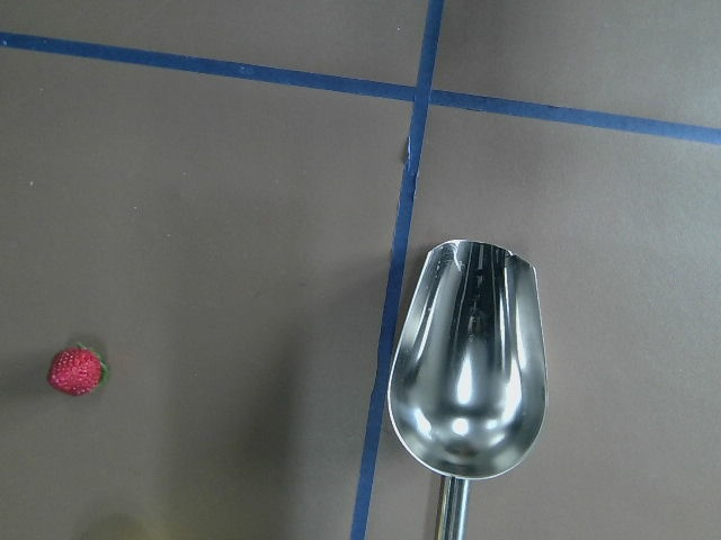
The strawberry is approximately 3.3 centimeters in width.
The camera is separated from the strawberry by 33.6 centimeters.
